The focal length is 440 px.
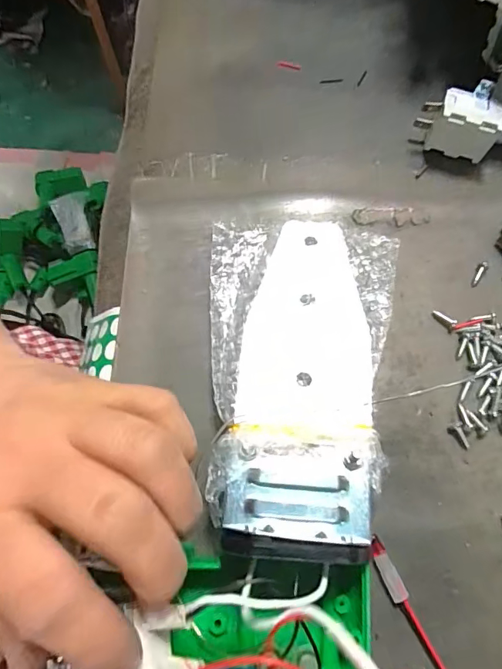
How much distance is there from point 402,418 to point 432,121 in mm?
178

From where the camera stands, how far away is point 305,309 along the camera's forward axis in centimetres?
21.2

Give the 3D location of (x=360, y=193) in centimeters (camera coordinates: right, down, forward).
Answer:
(6.4, -8.2, 25.2)

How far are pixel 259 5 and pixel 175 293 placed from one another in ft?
0.77

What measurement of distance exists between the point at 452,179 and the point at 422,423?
0.495 feet

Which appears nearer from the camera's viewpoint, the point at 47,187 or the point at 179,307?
the point at 179,307

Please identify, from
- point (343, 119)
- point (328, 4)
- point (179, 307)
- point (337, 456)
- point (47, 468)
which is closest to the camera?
point (47, 468)

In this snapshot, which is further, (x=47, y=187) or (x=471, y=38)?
(x=47, y=187)

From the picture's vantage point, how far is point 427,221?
24.8 centimetres

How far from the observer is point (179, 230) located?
24.7 centimetres

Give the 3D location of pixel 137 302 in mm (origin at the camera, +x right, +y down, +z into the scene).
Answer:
(-59, -17, 235)

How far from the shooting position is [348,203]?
0.25 metres

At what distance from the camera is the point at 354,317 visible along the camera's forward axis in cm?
20.4

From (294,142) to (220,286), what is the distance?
112 mm

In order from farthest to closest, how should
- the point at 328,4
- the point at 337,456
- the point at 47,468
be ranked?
the point at 328,4
the point at 337,456
the point at 47,468

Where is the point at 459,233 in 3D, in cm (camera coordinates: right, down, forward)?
(12.0, -5.8, 24.6)

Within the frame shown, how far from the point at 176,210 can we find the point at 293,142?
0.09 metres

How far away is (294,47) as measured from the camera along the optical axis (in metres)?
0.29

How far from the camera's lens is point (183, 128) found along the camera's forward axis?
0.898 ft

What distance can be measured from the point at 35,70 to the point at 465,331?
1.62 meters

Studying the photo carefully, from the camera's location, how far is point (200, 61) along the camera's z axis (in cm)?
29.1

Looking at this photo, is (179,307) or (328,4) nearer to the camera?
(179,307)

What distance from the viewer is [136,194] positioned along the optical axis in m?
0.25
